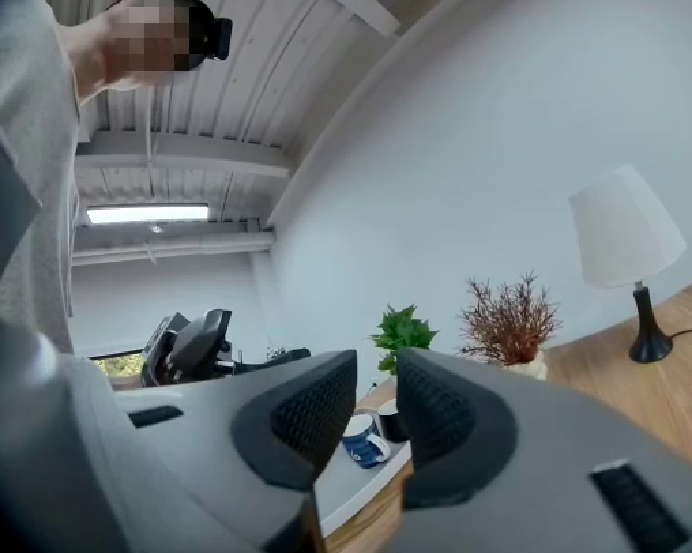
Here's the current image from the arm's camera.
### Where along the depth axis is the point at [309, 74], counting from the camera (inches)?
Around 51.9 in.

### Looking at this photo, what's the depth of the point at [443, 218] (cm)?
Around 102.8 cm.

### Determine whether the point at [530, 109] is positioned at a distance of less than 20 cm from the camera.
Nope.

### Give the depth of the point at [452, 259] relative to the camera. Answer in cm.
Around 103.5 cm.

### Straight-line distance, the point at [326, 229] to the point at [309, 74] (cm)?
Around 146.0 cm.

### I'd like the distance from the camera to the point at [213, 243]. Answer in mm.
Around 2665 mm.

